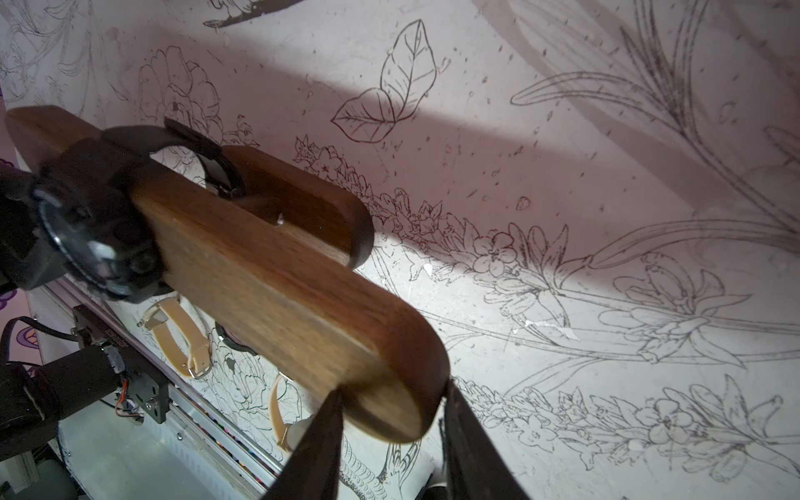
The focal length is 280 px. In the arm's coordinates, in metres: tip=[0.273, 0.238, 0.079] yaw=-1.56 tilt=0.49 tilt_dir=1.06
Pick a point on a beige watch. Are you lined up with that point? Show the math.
Beige watch: pixel (193, 365)
Going straight down, the gripper lands at: (394, 405)
Error right in the picture ~ -0.244 m
Error up in the picture ~ -0.099 m, after correcting for the viewing angle (in raw pixels, the point is above the landing spot)
Picture right, in the arm's axes = (cos(yaw), sin(yaw)) = (cos(-1.56), sin(-1.56)) = (0.011, -1.000)
Picture up, in the arm's axes = (-sin(yaw), cos(yaw)) = (1.000, 0.011)
Move = error right * picture right + error up * picture up = -0.244 * (0.011, -1.000) + (-0.099) * (1.000, 0.011) = (-0.102, 0.243) m
Target = tip + move = (0.273, 0.238) + (-0.102, 0.243) = (0.171, 0.481) m
Distance to move = sqrt((-0.102)**2 + 0.243**2) = 0.264 m
Lined up (within 0.02 m)? 0.264 >= 0.02, so no
